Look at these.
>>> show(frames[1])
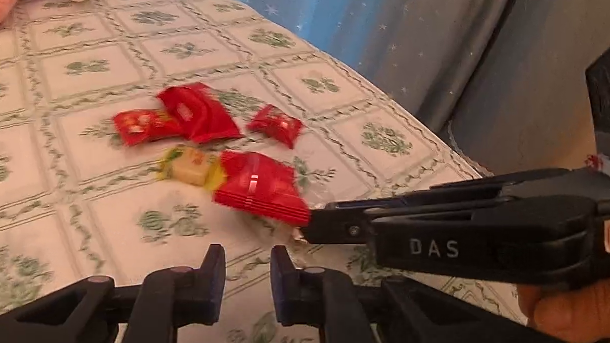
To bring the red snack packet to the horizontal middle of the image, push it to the right.
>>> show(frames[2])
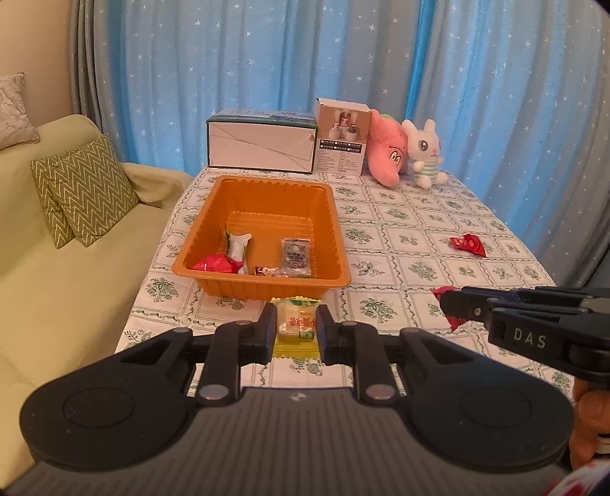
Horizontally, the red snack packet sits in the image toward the right.
